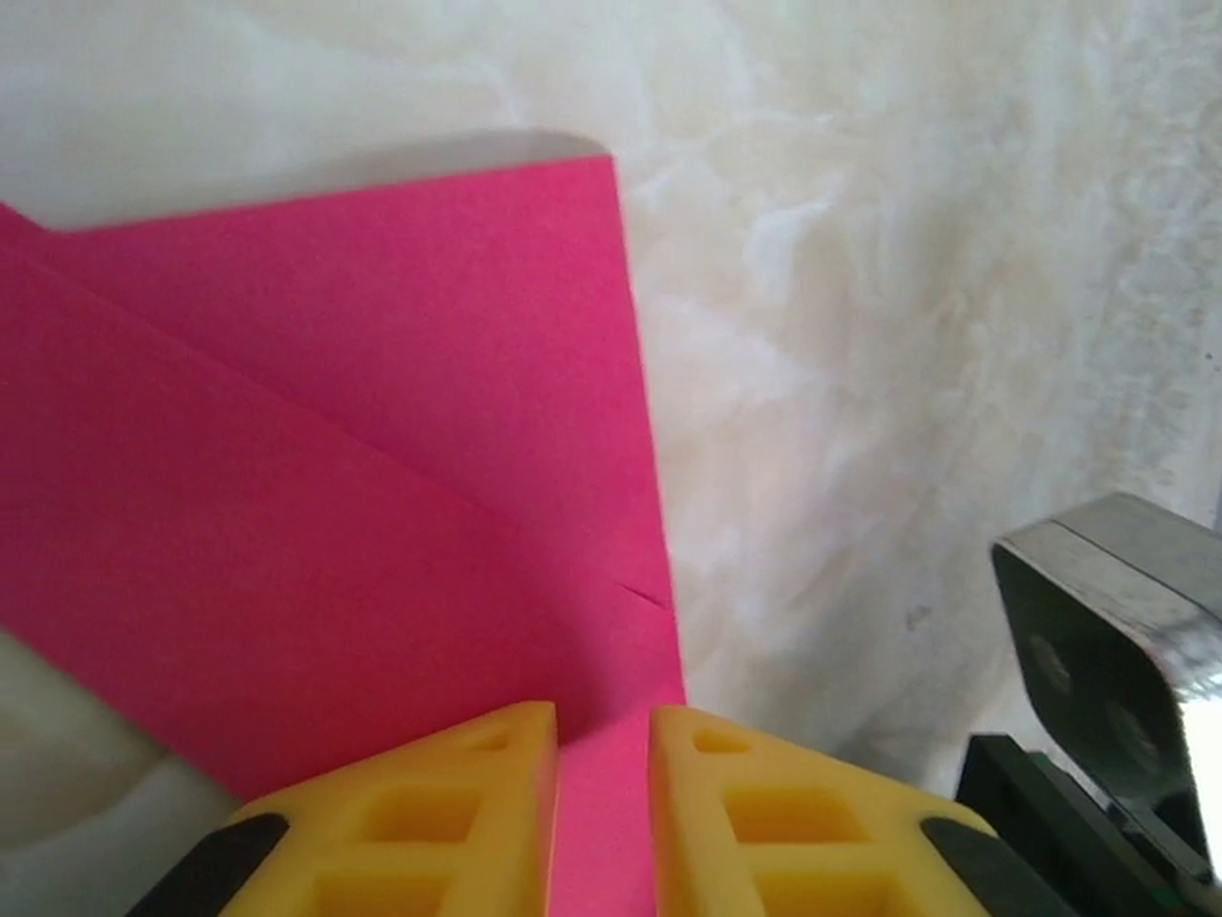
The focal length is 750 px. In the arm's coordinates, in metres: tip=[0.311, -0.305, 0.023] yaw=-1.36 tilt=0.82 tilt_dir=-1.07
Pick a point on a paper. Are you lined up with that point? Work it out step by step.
Paper: pixel (344, 480)
Going straight down, the gripper lands at: (578, 723)
Offset right in the image ≈ -0.028 m
Offset up in the image ≈ 0.038 m
Image right, in the arm's axes = (cos(yaw), sin(yaw)) = (cos(-1.36), sin(-1.36)) = (0.209, -0.978)
Image up, in the arm's axes = (-sin(yaw), cos(yaw)) = (0.978, 0.209)
Move = offset right × image right + offset up × image up = -0.028 × (0.209, -0.978) + 0.038 × (0.978, 0.209) = (0.031, 0.035) m
New position = tip + move = (0.311, -0.305) + (0.031, 0.035) = (0.342, -0.270) m
Length of the move = √(0.031² + 0.035²) = 0.047 m
Lined up (within 0.02 m)? 0.047 ≥ 0.02, so no
